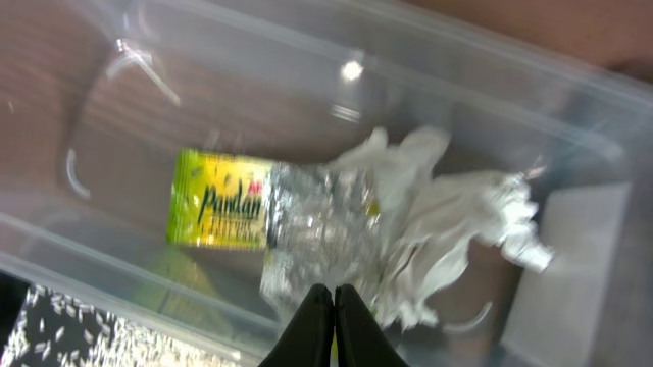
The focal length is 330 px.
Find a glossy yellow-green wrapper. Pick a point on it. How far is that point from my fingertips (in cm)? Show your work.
Where the fingertips would meet: pixel (325, 301), depth ≈ 9.5 cm
Glossy yellow-green wrapper: pixel (220, 185), depth ≈ 19.7 cm
Ahead = object depth − fingertip depth = 19.7 − 9.5 = 10.2 cm
Right of the fingertips ≈ -6.3 cm
Down from the fingertips ≈ -3.3 cm
Distance = √(ahead² + right² + down²) = √(10.2² + (-6.3)² + (-3.3)²) = 12.4 cm
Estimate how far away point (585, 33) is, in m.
0.229
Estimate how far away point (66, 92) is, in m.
0.223
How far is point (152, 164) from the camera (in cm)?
21.6
